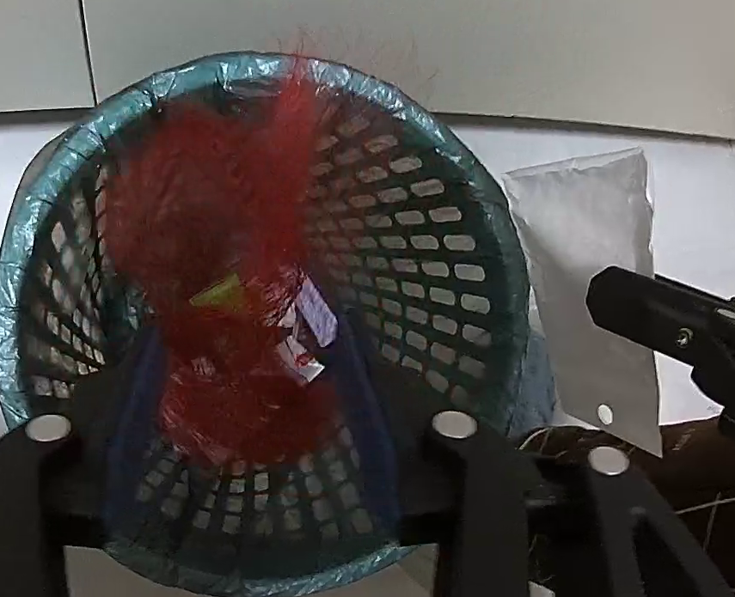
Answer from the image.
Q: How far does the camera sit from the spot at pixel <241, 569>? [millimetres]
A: 237
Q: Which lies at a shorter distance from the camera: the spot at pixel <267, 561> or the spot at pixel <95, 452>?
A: spot at pixel <95, 452>
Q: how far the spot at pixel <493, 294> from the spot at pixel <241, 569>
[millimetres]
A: 203
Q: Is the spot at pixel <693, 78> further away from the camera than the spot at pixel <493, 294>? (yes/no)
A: yes
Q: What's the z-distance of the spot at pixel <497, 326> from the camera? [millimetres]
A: 306
